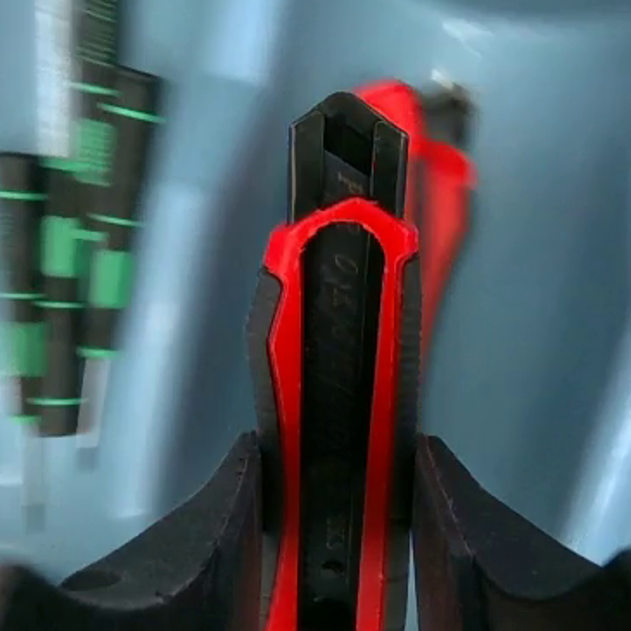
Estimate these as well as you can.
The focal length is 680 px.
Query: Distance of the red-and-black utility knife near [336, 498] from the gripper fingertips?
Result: Approx. 24 millimeters.
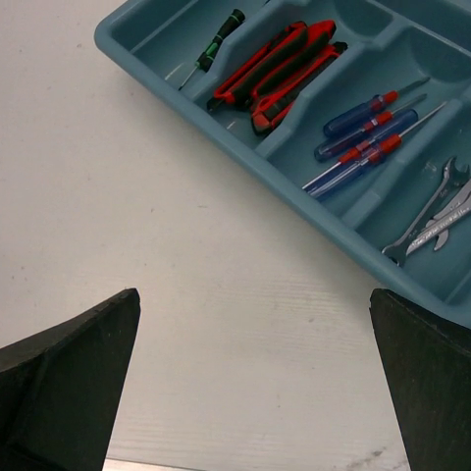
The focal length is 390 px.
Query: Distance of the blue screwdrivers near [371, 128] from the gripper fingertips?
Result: Approx. 350 millimeters.
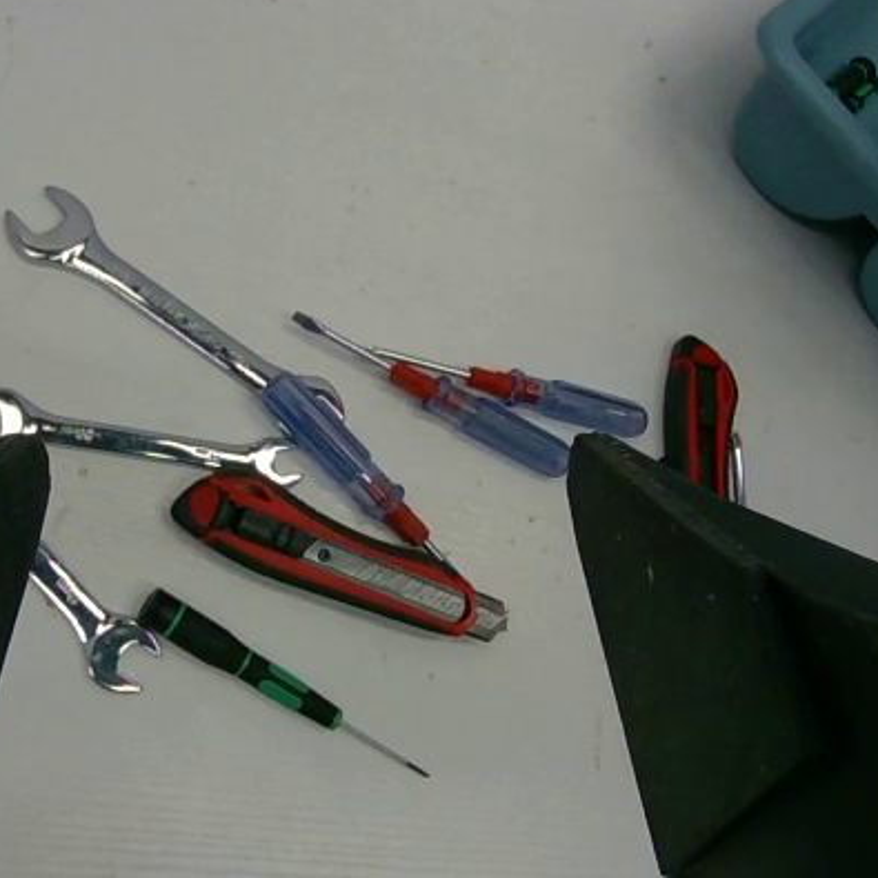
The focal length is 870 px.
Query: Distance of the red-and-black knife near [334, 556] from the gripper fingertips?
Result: Approx. 241 millimeters.
